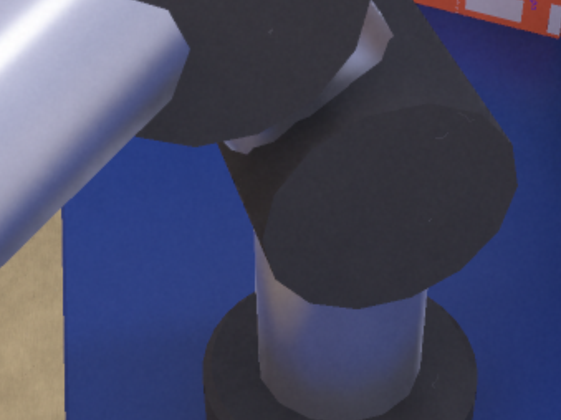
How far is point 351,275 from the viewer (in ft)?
1.470

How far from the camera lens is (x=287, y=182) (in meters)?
0.411

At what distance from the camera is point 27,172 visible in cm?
33.5

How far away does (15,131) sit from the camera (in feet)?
1.086

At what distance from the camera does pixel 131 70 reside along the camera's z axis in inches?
13.90

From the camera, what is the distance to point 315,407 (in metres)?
0.522

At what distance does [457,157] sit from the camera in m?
0.427
